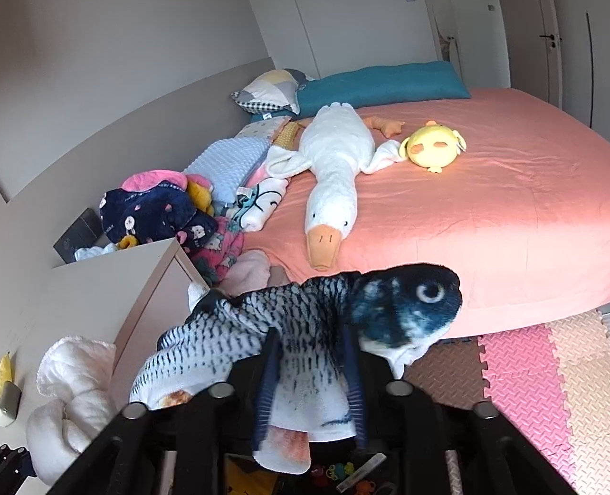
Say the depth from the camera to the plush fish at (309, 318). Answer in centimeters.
12.5 cm or so.
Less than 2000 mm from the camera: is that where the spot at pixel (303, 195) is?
yes
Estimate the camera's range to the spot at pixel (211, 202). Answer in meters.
Maybe 0.800 m.
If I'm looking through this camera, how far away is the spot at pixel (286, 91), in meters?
Depth: 1.617 m.
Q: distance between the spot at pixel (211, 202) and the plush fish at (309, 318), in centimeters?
Best guess: 74.5 cm.
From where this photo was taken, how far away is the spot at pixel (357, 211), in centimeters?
About 78.4 cm.
